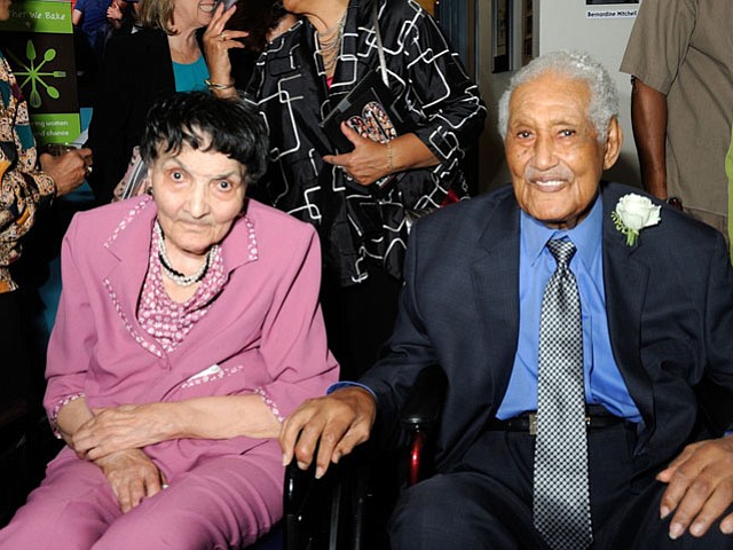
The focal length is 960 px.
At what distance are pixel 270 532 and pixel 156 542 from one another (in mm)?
331

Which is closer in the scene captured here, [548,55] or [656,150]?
[548,55]

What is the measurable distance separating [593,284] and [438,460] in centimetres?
53

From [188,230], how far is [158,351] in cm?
28

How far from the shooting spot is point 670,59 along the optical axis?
3154mm

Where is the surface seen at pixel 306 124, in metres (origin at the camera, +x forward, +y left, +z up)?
(2.84, 0.18, 0.44)

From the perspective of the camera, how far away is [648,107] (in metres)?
3.24

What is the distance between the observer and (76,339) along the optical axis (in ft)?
7.48

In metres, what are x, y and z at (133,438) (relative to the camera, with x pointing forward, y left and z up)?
(2.14, 0.52, -0.36)

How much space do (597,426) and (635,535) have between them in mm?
265

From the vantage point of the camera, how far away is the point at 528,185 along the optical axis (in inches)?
84.4

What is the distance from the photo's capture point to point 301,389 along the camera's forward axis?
2216mm

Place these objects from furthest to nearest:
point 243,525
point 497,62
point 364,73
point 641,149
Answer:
point 497,62, point 641,149, point 364,73, point 243,525

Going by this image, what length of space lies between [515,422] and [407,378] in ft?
0.87

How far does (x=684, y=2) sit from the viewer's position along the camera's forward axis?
3107 mm

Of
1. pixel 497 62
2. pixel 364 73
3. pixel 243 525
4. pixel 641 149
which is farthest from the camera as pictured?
pixel 497 62

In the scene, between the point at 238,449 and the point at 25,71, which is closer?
the point at 238,449

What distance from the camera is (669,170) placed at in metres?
3.27

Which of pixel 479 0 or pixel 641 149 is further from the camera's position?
pixel 479 0

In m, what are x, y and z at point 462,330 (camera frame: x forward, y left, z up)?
(2.17, -0.22, -0.13)

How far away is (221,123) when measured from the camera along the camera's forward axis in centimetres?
218

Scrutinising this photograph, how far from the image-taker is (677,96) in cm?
322

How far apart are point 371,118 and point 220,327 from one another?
0.88 metres
